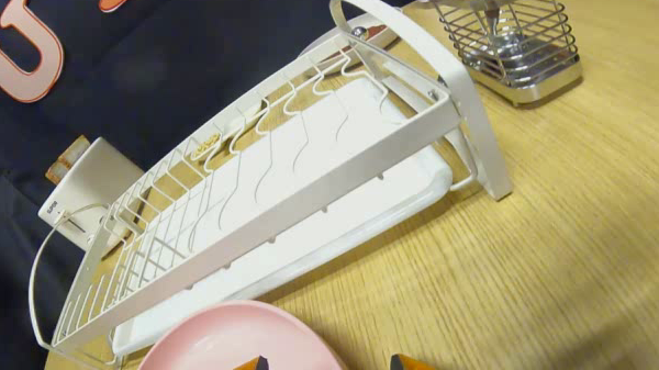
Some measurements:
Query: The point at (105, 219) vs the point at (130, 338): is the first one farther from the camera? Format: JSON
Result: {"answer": true}
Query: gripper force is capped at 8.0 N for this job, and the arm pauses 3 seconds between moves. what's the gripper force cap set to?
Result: the gripper force is capped at 8.0 N.
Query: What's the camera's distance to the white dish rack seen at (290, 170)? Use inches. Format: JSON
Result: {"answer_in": 14.0}
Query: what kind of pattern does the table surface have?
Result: it has a light wood grain pattern with fine streaks.
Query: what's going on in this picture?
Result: it's a tilted view of a tabletop with kitchen items on it, including a white wire rack, a pink dish and a metal wire holder, against a dark backdrop.
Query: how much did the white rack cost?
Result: i can't tell its price from the photo.
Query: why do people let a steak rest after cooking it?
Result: resting lets the juices settle back into the meat so fewer run out when it's cut.
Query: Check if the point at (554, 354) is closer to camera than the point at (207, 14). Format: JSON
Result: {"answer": true}
